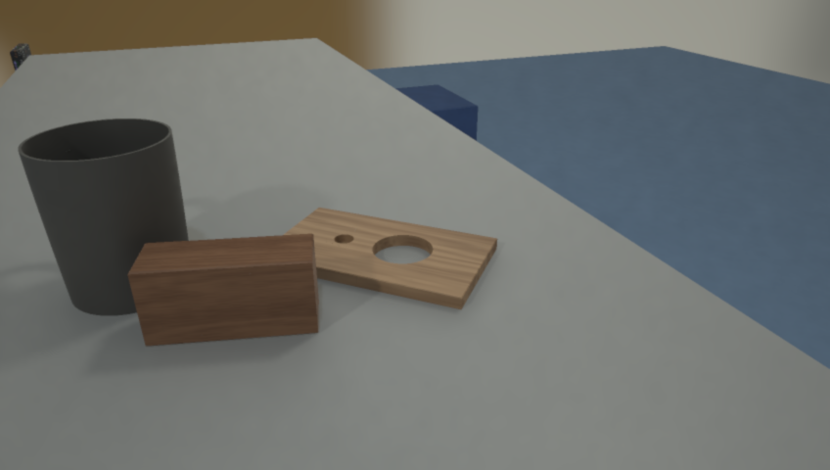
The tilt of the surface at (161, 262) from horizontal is 0 degrees.
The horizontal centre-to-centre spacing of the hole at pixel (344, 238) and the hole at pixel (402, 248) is 1.7 in.
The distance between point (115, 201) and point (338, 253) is 5.3 in.
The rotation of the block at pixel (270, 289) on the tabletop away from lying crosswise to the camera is 8 degrees.
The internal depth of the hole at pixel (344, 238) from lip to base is 0.2 in.
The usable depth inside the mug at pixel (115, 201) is 3.5 in.
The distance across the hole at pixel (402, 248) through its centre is 1.6 in.
